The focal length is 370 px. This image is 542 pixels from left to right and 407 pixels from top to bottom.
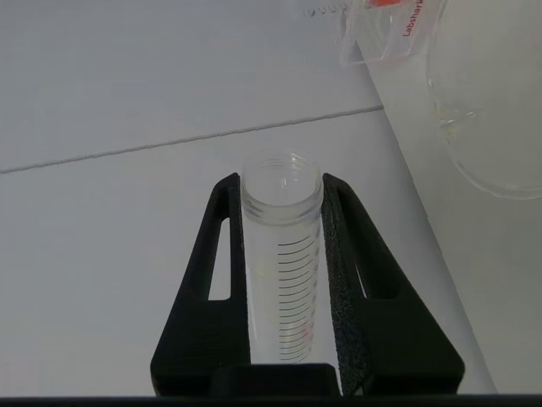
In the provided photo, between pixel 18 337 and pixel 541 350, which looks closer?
pixel 541 350

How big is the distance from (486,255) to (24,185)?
0.479 m

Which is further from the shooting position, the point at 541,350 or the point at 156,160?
the point at 156,160

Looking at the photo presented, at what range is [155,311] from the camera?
0.353 m

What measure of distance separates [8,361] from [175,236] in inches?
7.68

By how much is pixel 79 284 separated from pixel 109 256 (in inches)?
1.55

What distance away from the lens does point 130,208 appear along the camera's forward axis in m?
0.389

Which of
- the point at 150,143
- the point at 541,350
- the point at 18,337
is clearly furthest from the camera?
the point at 150,143

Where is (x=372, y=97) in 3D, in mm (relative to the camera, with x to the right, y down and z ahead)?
(125, -131, 455)

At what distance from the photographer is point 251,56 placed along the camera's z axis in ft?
1.518

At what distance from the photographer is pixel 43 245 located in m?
0.372

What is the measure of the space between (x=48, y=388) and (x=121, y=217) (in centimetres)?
17.3

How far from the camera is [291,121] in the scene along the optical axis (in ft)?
1.430

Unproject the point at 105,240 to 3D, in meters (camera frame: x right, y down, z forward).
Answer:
(-0.175, 0.039, 0.376)

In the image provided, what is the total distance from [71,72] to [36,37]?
0.077 metres

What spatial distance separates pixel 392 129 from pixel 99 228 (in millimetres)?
355

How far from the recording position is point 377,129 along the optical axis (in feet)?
1.447

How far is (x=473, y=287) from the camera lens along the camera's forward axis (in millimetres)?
367

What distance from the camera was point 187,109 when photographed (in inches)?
17.03

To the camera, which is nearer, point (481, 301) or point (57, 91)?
point (481, 301)

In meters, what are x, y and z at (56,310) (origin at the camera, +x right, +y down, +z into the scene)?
(-0.214, 0.107, 0.351)

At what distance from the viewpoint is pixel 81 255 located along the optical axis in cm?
37.0

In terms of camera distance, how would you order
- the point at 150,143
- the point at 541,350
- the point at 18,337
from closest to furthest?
the point at 541,350 < the point at 18,337 < the point at 150,143
